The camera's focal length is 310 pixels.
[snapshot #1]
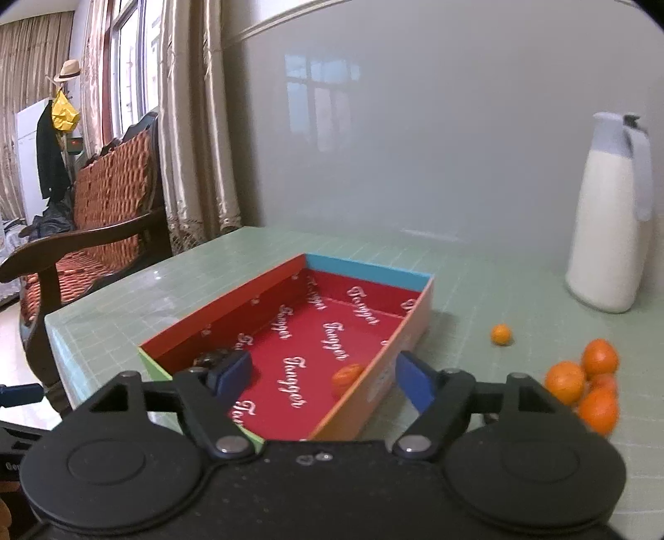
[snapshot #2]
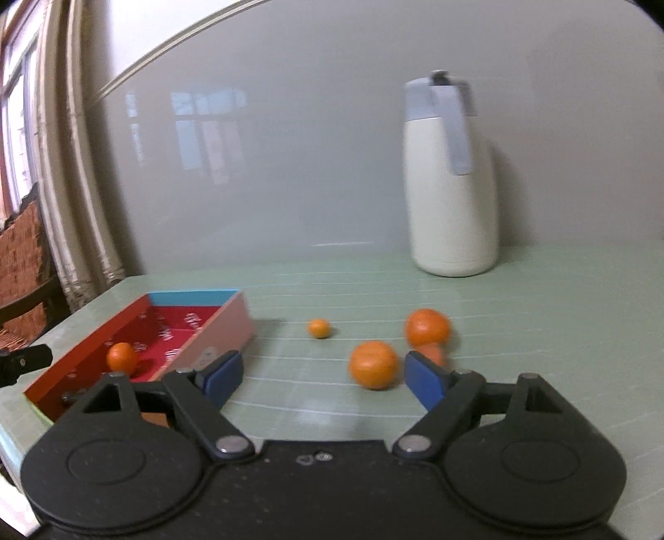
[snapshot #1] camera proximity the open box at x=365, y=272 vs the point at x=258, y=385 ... The point at x=258, y=385.
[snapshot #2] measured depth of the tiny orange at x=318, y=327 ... 32 cm.
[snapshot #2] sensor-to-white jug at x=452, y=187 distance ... 34 cm.
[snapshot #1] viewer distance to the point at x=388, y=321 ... 34 cm.
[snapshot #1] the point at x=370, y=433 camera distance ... 21 cm.
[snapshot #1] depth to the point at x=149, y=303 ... 41 cm.
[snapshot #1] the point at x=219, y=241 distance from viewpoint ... 66 cm.
